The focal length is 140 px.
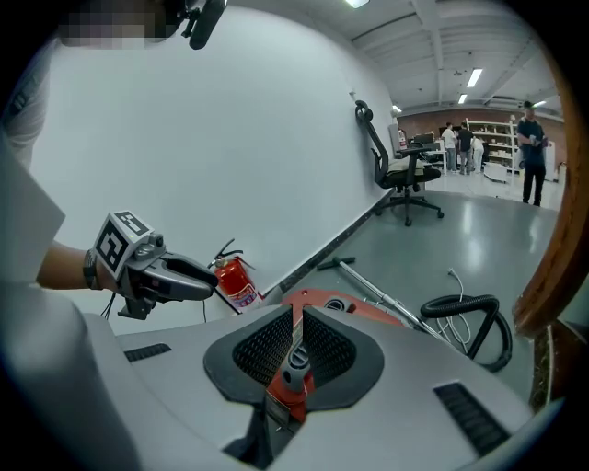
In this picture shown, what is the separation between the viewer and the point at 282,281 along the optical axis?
807 millimetres

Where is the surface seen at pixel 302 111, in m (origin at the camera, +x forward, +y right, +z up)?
(0.689, 0.041, 0.771)

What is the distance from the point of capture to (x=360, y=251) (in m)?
0.962

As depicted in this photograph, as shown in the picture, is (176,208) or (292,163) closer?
(176,208)

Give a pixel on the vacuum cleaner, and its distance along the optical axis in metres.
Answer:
(346,304), 0.171 metres

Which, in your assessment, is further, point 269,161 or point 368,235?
point 368,235

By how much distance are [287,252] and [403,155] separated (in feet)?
5.083

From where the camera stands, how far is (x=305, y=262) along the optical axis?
891mm

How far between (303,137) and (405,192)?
1128 mm

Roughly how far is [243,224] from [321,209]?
52.5 cm

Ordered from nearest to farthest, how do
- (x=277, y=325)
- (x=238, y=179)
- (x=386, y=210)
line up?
(x=277, y=325), (x=238, y=179), (x=386, y=210)

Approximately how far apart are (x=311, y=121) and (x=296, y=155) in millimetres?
291

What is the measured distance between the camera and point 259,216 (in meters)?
0.665

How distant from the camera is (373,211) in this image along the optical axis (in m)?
1.387

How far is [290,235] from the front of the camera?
79.7cm

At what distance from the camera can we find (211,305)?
559mm

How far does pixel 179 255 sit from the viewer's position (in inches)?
8.26

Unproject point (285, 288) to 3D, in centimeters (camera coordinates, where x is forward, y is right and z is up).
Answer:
(82.6, -6.1, -32.1)
